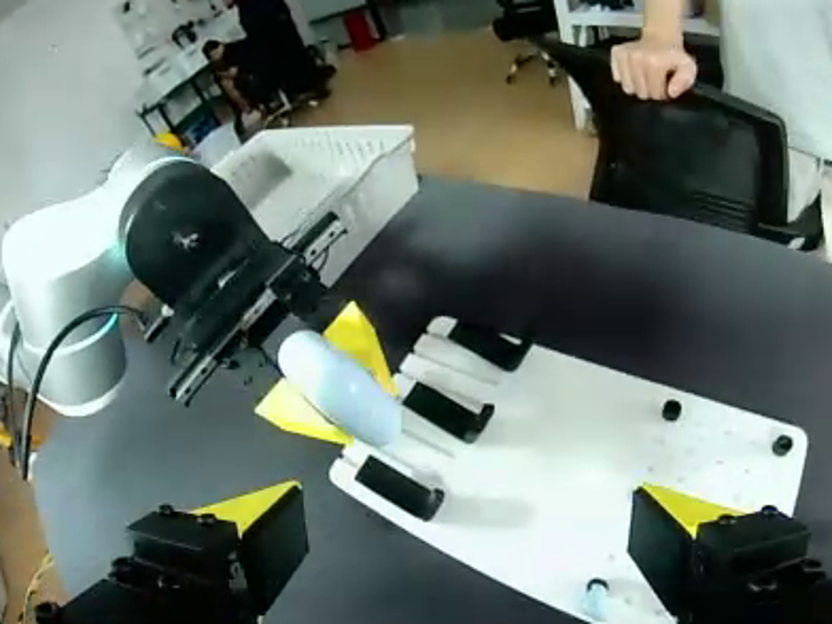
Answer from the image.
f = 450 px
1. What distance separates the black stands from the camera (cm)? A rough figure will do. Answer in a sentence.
I'd estimate 29 centimeters.
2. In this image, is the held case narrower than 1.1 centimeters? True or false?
false
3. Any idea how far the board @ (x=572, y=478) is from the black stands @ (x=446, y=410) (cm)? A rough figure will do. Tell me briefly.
About 9 centimeters, straight-line.
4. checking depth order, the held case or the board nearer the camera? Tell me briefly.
Looks like the held case.
